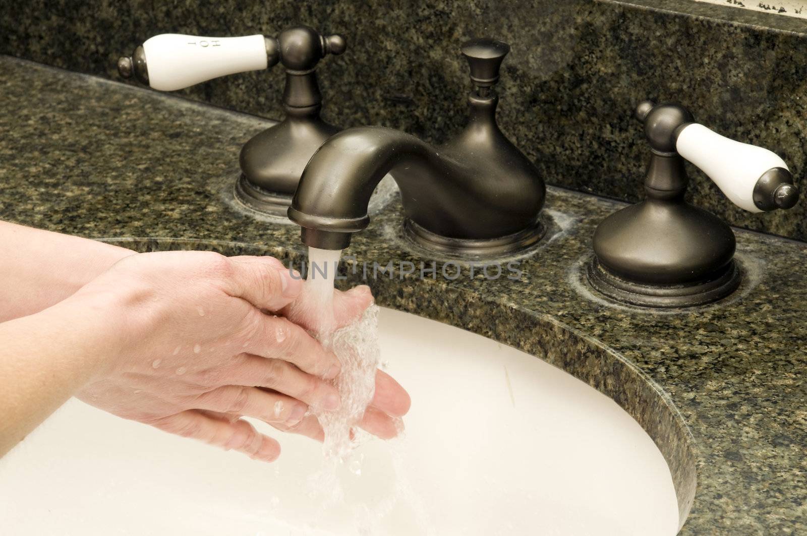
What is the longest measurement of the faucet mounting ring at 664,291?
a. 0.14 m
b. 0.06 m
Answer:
b.
